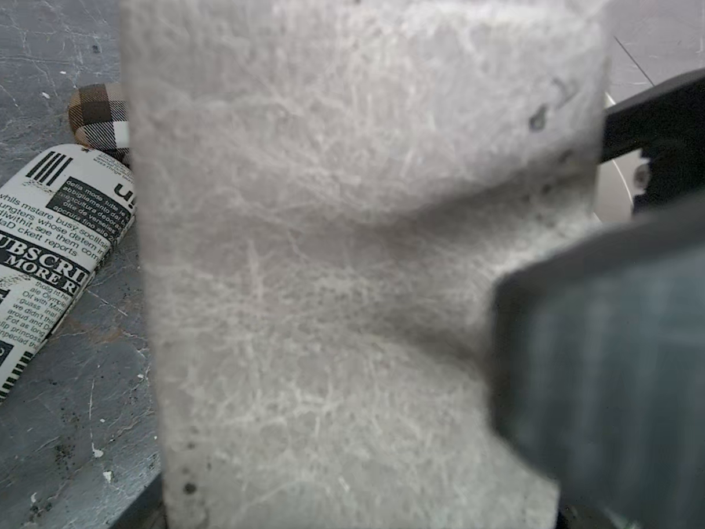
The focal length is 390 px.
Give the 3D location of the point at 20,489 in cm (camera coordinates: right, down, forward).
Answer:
(-16.1, 10.1, 19.9)

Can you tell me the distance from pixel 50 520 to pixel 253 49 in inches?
9.67

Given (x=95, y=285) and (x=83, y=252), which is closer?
(x=83, y=252)

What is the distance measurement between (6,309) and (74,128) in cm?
12.2

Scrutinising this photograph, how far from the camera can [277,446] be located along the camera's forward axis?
67 millimetres

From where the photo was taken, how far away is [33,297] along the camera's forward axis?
8.11 inches

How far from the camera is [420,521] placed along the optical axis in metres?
0.068

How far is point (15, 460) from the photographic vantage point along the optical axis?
0.202 m

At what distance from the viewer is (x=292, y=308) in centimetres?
6.0

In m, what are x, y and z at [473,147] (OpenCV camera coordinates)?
(0.017, -0.015, 0.052)

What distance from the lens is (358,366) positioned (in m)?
0.062

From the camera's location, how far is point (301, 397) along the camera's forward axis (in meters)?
0.064

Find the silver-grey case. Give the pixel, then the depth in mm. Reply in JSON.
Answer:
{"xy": [364, 267], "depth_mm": 57}

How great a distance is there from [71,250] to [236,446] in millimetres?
211

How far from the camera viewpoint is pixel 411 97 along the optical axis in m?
0.050

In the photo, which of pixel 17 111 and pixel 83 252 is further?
pixel 17 111

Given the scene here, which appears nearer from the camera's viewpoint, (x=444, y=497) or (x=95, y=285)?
(x=444, y=497)
